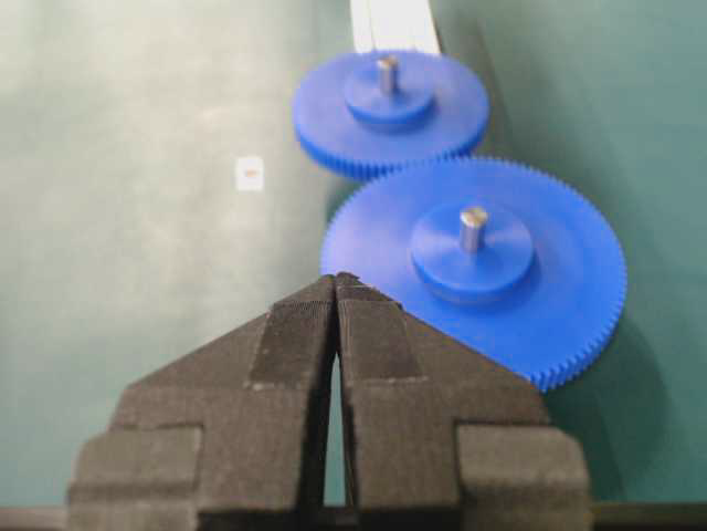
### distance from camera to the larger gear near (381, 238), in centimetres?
37.7 cm

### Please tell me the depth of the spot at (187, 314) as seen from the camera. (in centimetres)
41.9 cm

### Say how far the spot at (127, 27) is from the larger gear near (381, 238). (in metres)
0.391 m

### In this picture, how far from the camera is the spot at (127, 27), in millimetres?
636 mm

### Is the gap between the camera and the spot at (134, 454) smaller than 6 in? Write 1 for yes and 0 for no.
1

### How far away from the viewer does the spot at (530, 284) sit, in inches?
13.8 in

